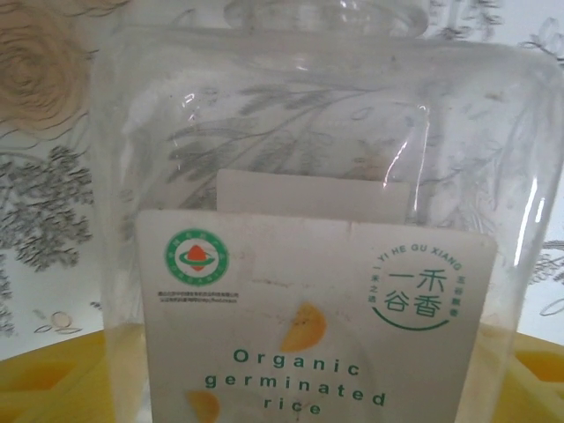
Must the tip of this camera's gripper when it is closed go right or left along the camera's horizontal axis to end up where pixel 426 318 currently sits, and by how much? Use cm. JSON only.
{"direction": "right", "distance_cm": 2.3}

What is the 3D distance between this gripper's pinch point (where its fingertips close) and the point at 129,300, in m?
0.07

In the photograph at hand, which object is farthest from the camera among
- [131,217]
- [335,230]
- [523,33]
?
[131,217]

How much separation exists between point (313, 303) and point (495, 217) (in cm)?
8.1

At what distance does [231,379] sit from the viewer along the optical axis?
0.211 ft

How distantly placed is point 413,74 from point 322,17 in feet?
0.10

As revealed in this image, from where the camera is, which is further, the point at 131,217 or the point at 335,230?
the point at 131,217

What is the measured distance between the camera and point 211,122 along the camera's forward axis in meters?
0.11

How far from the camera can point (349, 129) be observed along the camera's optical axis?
10.3 centimetres

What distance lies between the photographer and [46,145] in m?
0.11

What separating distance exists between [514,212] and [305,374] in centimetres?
8.8

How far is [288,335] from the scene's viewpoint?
0.06 m

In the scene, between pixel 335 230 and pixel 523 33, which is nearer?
pixel 335 230

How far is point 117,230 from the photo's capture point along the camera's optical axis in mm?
119

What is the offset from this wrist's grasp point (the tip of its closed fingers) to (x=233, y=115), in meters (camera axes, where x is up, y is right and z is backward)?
(0.064, -0.017, -0.011)

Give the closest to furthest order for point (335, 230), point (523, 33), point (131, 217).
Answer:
1. point (335, 230)
2. point (523, 33)
3. point (131, 217)

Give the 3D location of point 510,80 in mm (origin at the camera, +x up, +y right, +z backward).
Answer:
(38, 65, -98)

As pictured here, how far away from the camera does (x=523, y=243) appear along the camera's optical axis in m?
0.11

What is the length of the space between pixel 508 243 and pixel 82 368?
4.86 inches

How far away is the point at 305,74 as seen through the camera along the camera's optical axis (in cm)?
10.0

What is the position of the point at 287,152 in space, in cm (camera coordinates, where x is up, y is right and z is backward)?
(1.9, 0.1, -10.6)

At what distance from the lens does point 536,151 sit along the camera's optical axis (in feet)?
0.34

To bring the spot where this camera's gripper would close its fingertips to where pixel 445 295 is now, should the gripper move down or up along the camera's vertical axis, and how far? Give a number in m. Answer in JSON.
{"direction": "up", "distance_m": 0.020}

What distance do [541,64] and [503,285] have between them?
7.0cm

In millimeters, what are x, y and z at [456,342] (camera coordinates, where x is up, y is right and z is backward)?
(-24, 31, -62)

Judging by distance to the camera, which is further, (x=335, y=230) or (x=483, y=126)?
(x=483, y=126)

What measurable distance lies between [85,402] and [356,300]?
5.7 centimetres
